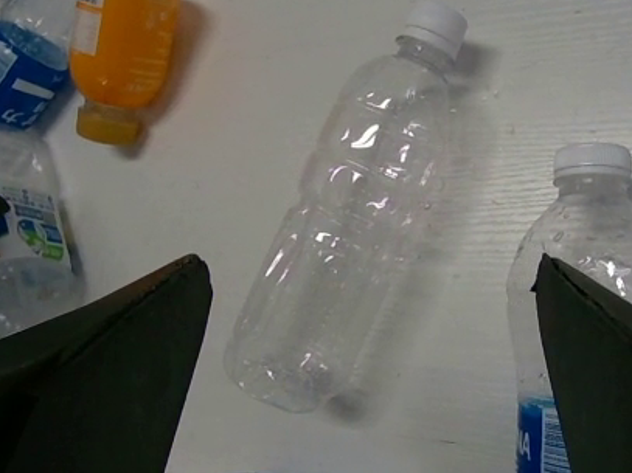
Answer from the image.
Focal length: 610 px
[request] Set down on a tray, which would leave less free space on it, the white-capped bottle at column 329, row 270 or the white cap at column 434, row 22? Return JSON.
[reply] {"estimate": "the white-capped bottle"}
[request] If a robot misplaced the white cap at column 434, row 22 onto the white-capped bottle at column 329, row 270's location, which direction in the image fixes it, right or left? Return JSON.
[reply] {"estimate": "right"}
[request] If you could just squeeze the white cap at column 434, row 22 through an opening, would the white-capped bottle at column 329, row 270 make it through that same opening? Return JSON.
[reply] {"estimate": "no"}
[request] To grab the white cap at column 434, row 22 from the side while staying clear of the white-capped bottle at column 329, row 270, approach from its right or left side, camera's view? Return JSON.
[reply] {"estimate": "right"}
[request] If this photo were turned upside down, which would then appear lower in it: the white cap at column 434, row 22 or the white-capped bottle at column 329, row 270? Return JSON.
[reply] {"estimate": "the white cap"}
